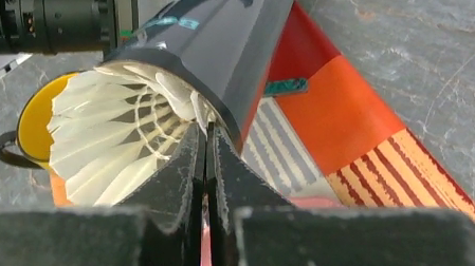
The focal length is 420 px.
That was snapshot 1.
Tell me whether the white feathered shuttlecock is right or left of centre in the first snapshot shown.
left
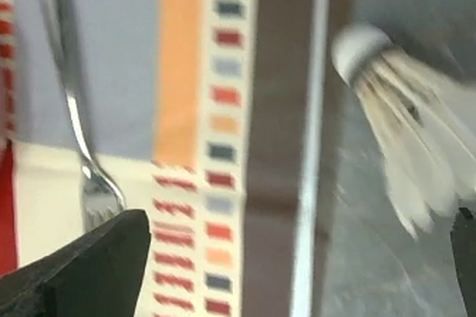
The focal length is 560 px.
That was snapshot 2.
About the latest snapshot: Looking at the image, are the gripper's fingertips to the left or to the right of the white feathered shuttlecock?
left
